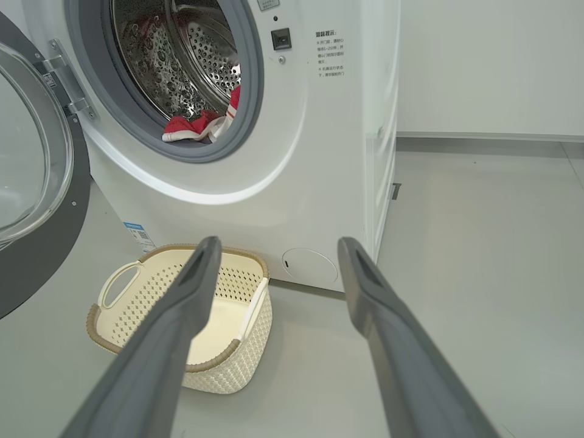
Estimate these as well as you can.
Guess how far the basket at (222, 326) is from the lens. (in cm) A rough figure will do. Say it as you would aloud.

sixty-one centimetres

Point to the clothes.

(195, 126)

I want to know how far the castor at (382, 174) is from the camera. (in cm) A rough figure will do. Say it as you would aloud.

no castor in view

